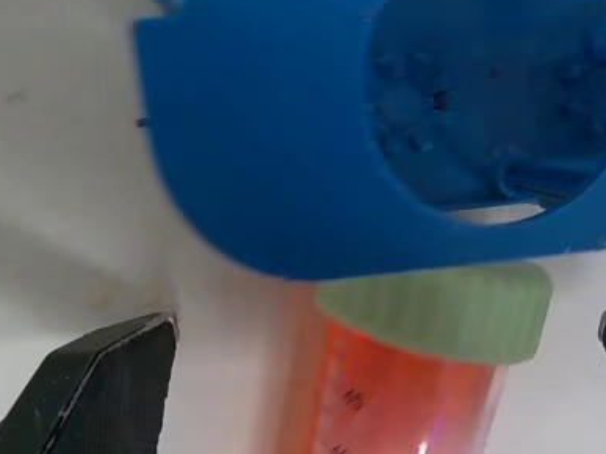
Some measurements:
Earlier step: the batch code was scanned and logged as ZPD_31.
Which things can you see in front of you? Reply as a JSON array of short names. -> ["blue plastic object", "red tube", "green cap", "black gripper finger"]
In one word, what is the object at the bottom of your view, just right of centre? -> Tube
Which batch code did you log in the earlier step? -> The batch code I logged was ZPD_31.
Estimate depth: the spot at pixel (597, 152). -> The depth is 7.6 centimeters.
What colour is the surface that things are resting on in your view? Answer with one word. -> White
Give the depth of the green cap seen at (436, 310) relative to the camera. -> It's roughly 9.1 centimeters from the lens.
